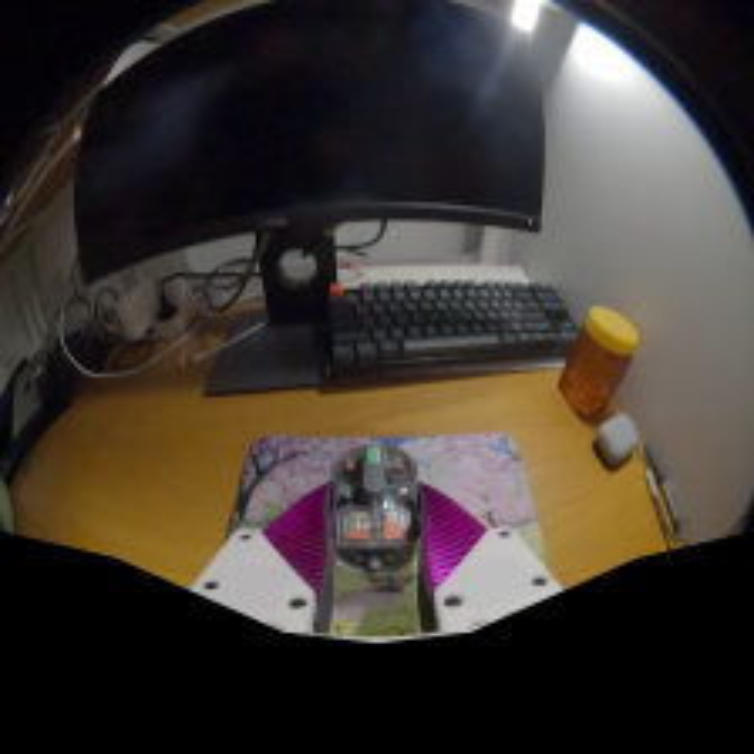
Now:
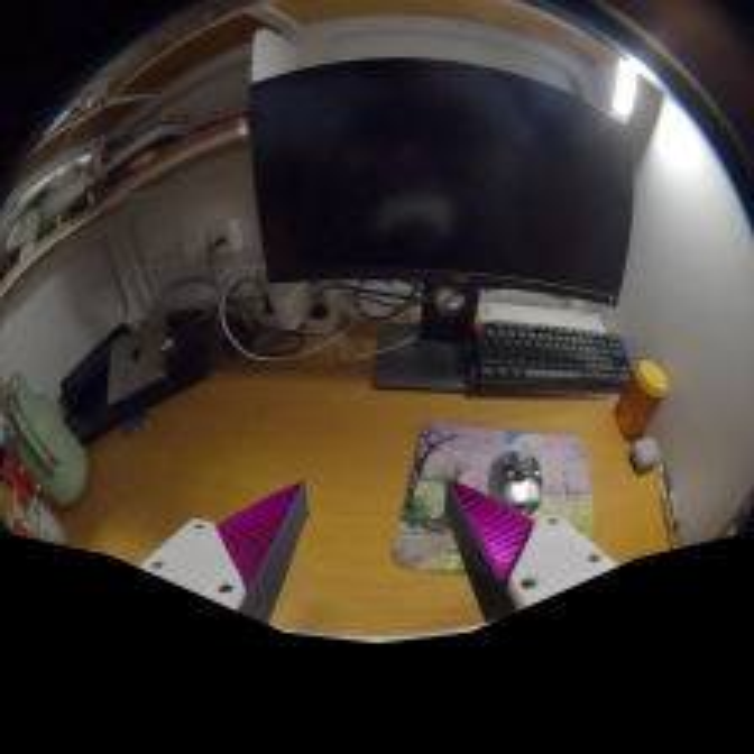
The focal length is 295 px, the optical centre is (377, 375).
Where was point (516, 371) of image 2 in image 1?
[390, 346]
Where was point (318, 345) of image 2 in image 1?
[163, 351]
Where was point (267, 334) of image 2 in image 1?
[118, 348]
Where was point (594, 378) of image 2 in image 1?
[520, 342]
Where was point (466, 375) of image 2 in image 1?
[321, 363]
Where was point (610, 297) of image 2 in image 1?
[530, 220]
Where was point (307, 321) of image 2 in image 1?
[155, 325]
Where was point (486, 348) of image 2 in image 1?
[343, 320]
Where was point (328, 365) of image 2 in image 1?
[164, 373]
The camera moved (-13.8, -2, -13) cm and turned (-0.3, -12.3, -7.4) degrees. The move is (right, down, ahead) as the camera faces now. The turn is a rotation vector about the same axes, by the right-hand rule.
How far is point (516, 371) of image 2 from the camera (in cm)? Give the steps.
Match in image 1: (390, 346)
Lens distortion: too large to triangulate
Estimated depth ≈ 43.1 cm
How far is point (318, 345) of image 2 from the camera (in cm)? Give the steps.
Match in image 1: (163, 351)
Lens distortion: too large to triangulate
Estimated depth ≈ 59.0 cm
